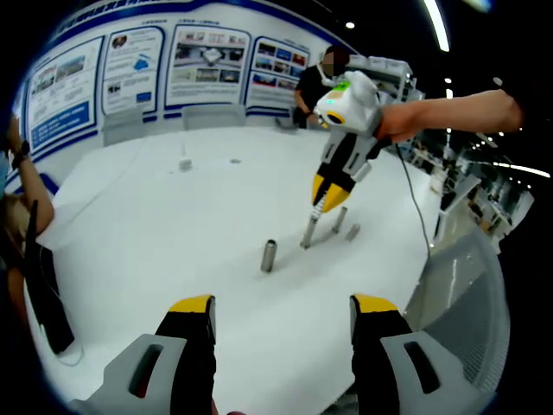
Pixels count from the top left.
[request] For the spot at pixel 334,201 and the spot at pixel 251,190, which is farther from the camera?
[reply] The spot at pixel 251,190
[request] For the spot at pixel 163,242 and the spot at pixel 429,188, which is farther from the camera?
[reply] The spot at pixel 429,188
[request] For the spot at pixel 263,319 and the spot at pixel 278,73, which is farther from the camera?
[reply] The spot at pixel 278,73
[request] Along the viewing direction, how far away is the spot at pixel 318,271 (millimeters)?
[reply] 274 millimetres
